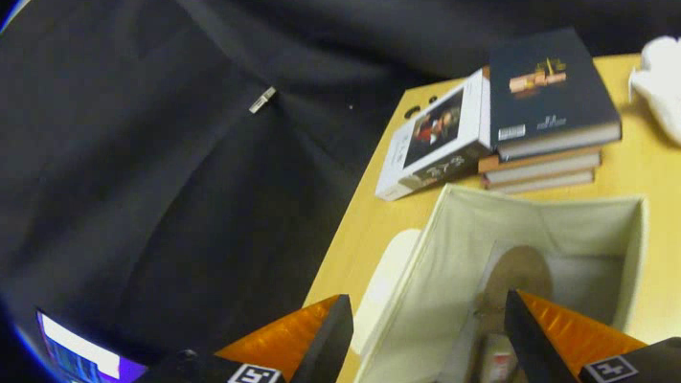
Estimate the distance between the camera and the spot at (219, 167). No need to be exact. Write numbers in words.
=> thirty-five inches
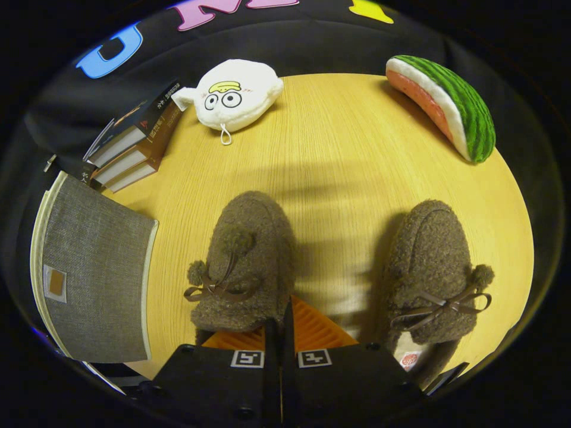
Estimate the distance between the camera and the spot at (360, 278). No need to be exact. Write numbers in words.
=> seven inches
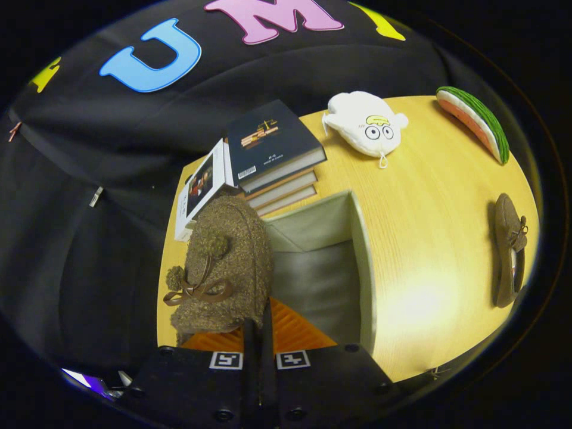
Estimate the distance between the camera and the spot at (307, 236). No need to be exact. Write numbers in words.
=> ten inches
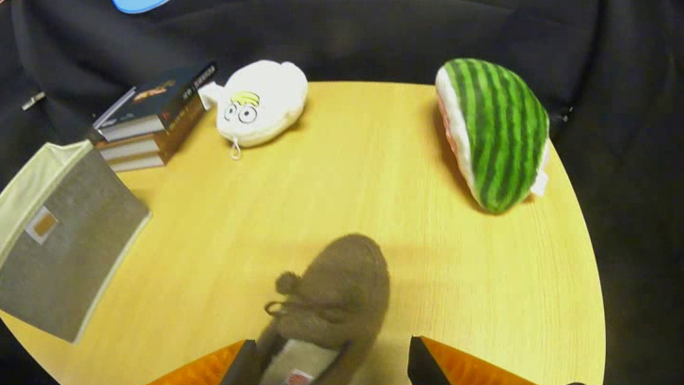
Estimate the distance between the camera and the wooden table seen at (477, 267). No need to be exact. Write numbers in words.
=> twelve inches
